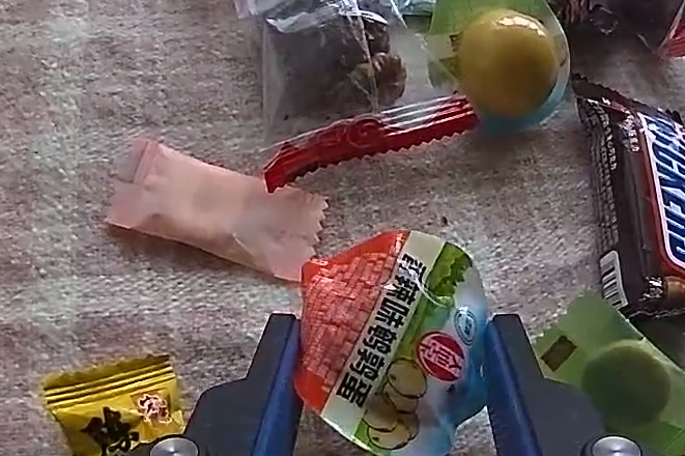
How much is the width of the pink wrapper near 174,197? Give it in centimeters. ~1.9 cm.
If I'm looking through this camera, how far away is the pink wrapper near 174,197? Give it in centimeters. ~13.6 cm.
